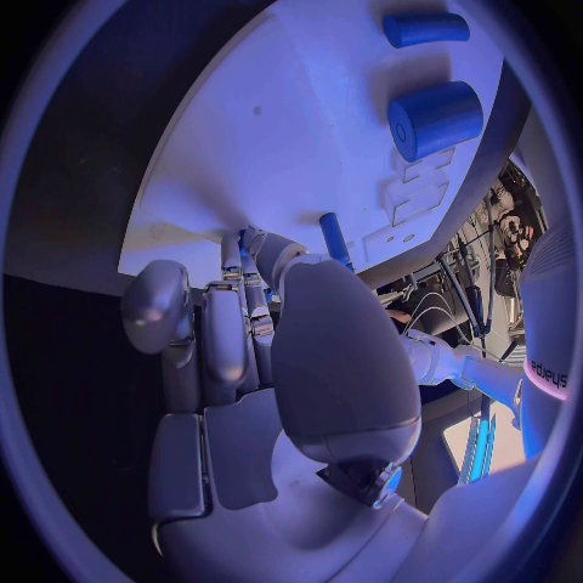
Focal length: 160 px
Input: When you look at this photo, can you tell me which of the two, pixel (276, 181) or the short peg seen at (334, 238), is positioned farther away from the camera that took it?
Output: The short peg seen at (334, 238)
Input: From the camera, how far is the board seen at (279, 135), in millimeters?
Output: 75 mm
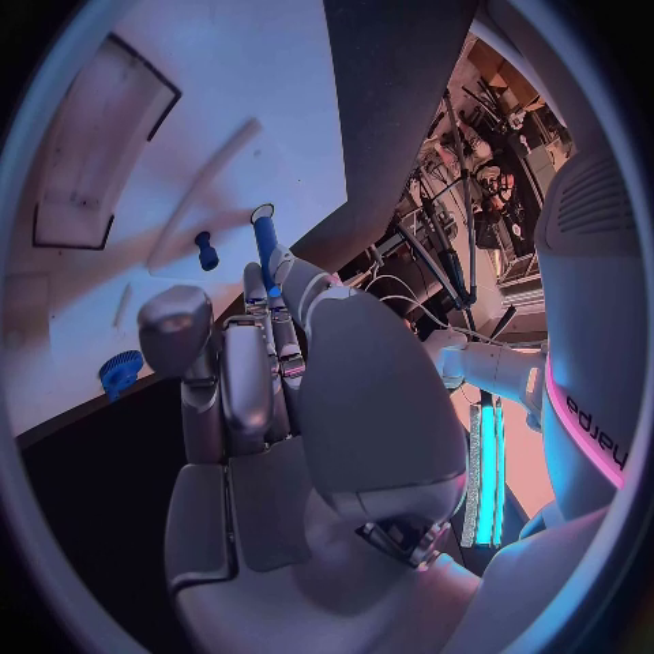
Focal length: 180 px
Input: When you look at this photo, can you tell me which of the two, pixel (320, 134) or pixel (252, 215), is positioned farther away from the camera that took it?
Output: Pixel (252, 215)
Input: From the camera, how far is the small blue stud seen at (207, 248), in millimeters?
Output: 110 mm
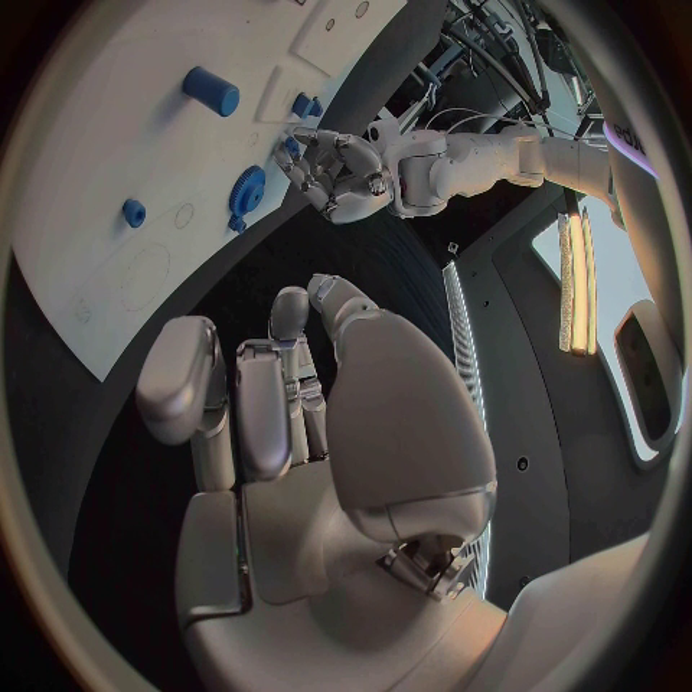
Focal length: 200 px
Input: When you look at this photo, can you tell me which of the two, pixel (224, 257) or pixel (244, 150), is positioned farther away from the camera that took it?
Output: Pixel (224, 257)
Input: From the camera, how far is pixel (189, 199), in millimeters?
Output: 135 mm
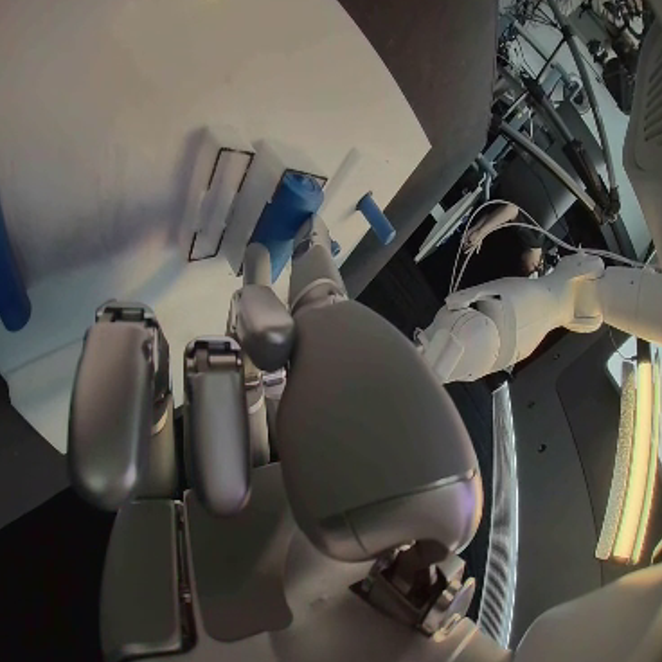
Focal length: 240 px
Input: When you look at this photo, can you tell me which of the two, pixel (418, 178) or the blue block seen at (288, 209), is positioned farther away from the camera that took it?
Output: Pixel (418, 178)
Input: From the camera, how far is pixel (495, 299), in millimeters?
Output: 326 mm
